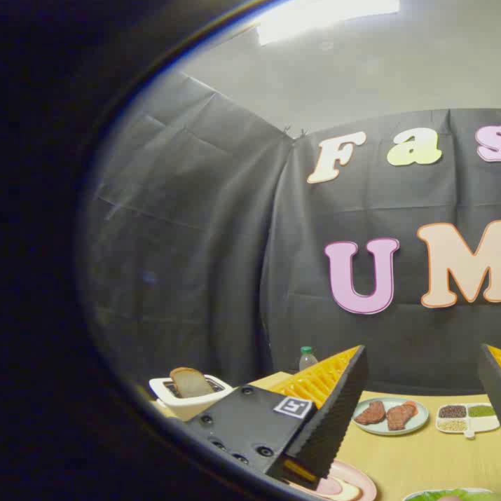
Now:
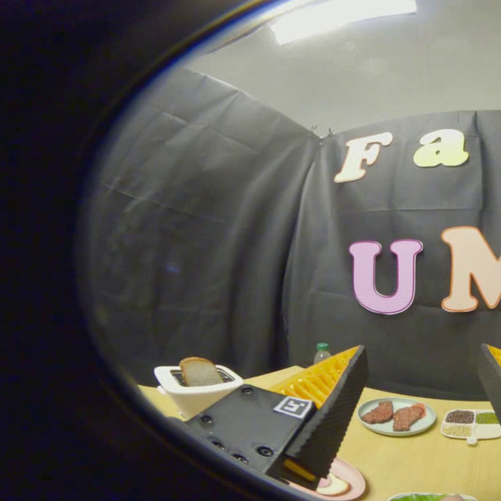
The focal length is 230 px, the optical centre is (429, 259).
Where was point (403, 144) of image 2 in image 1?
[377, 144]
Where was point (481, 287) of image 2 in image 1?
[459, 282]
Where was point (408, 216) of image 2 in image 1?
[384, 214]
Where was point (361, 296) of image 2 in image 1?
[339, 297]
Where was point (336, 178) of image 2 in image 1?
[309, 179]
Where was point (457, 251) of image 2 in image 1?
[434, 247]
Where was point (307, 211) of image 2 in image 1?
[281, 214]
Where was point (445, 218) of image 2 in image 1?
[420, 216]
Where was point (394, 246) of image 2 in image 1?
[370, 246]
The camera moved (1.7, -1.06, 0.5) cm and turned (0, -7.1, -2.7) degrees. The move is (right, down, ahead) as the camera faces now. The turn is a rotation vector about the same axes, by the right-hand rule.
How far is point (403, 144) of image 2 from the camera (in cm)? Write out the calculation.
In image 1: (377, 144)
Lens distortion: too large to triangulate
Depth by eye ~ 83.1 cm
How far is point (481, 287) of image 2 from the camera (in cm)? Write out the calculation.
In image 1: (459, 282)
Lens distortion: small
Corrected for the turn = (459, 282) rotated by (0, 7.1, 2.7) degrees = (487, 285)
Disparity in x = 487 - 481 = 6 px, too small to triangulate
Depth by eye ~ 68.7 cm
